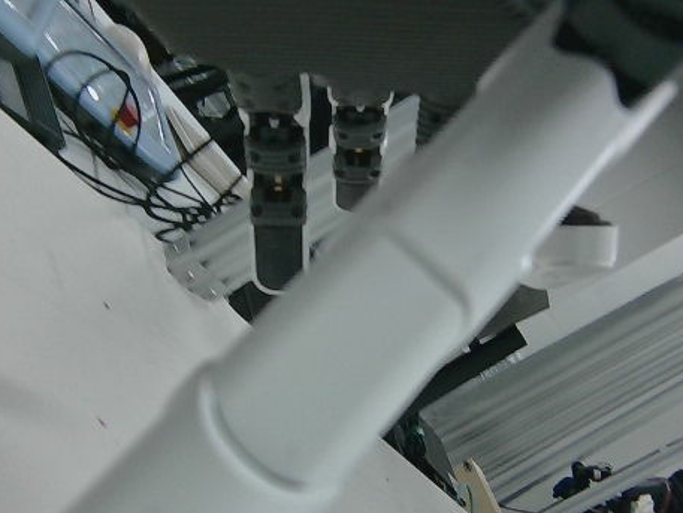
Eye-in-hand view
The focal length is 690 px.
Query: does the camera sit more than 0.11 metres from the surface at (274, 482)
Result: no
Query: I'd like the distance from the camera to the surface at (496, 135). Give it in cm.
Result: 7.2 centimetres
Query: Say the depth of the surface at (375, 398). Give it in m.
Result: 0.070 metres
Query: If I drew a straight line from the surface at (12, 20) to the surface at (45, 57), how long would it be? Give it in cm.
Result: 6.5 centimetres
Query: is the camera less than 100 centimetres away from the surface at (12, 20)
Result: yes
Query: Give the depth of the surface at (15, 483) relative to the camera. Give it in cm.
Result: 31.3 centimetres
